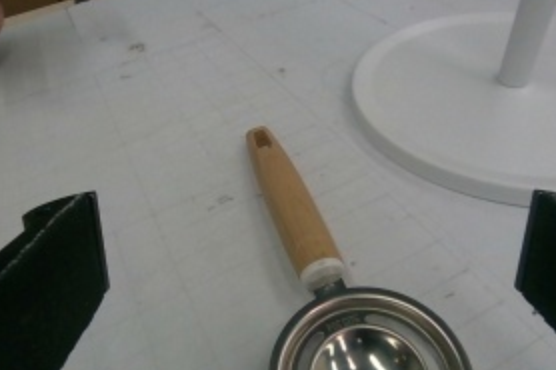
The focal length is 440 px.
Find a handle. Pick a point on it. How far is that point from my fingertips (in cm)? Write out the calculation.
Where the fingertips would meet: at (298, 214), depth ≈ 11.2 cm
Handle: at (297, 219), depth ≈ 20.9 cm
Ahead = object depth - fingertip depth = 20.9 - 11.2 = 9.7 cm
Right of the fingertips ≈ 0.7 cm
Down from the fingertips ≈ 0.8 cm
Straight-line distance = √(ahead² + right² + down²) = √(9.7² + 0.7² + 0.8²) = 9.8 cm
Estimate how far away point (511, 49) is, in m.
0.267
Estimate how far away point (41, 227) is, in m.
0.072
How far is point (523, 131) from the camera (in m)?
0.245
